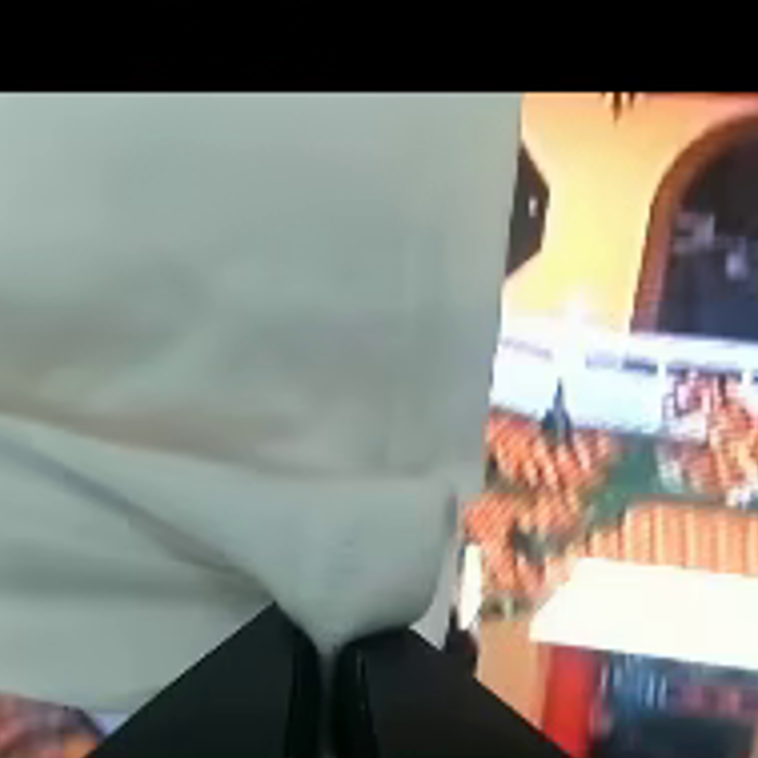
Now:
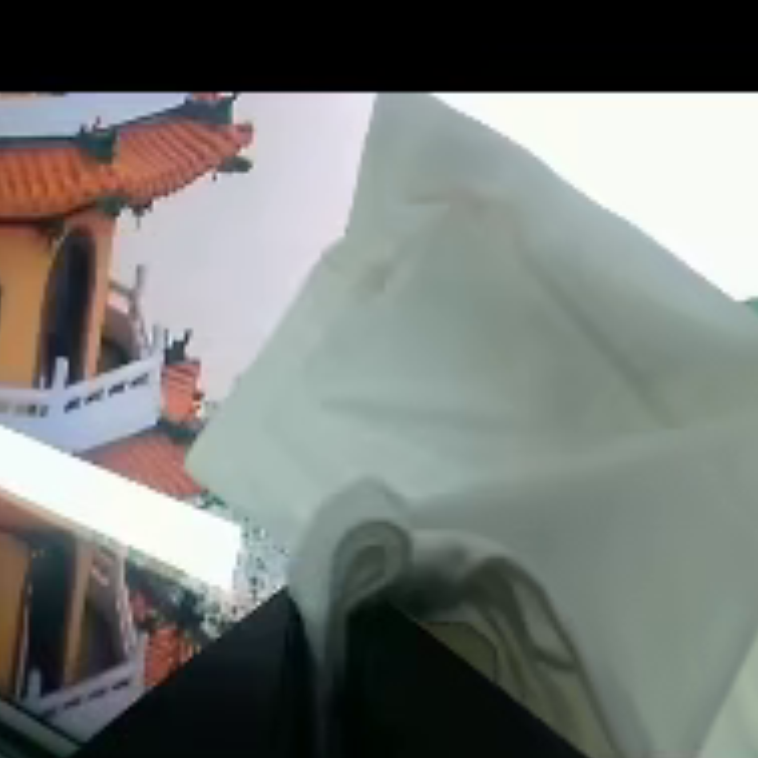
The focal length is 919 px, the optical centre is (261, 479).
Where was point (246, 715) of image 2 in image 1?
on the gripper
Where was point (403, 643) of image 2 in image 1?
on the gripper
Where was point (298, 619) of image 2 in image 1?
on the gripper
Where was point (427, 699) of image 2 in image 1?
on the gripper
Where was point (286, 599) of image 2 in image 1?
on the gripper
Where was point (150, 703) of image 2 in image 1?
on the gripper
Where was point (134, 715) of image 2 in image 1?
on the gripper
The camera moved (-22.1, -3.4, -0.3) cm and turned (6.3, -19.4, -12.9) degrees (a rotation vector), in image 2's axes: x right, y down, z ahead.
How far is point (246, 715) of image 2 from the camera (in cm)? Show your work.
Match in image 1: it moves with the camera, so can't triangulate
Depth by eye ≈ 11.1 cm
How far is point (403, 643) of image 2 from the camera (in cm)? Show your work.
Match in image 1: it moves with the camera, so can't triangulate
Depth by eye ≈ 13.5 cm
